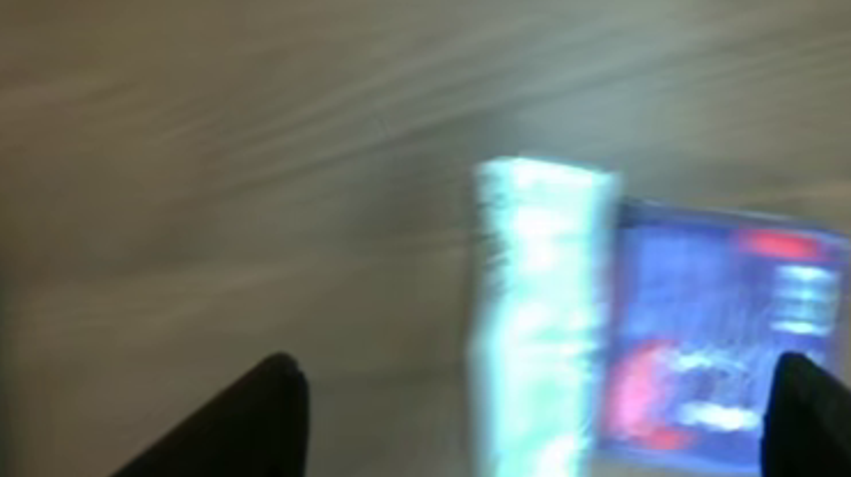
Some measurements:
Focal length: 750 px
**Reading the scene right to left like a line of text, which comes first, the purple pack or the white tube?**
The purple pack.

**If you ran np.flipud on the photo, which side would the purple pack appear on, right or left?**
Right.

